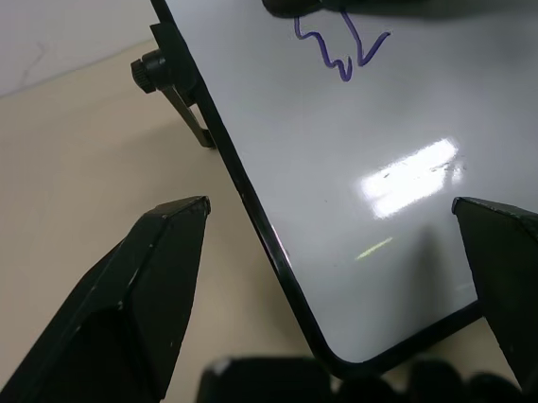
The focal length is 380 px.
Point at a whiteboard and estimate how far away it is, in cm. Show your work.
Location: (477, 102)
Opposite edges: (373, 15), (373, 357)
Size in pixels = 357 − 15 = 342 px
True size ≈ 12.4 cm
Distance from the camera = focal length × true size / size in pixels = 380 × 12.4 / 342 = 13.8 cm
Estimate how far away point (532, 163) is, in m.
0.125
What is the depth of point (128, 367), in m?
0.065
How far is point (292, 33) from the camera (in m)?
0.147
